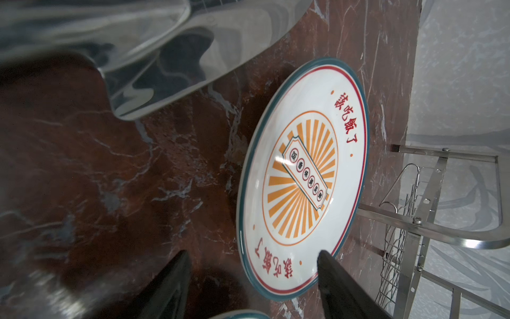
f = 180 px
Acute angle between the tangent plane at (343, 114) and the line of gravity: 66 degrees
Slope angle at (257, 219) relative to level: 24 degrees
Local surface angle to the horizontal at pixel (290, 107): 29 degrees
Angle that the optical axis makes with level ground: 48 degrees
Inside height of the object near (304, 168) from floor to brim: 0.7 inches
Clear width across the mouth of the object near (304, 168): 7.5 inches
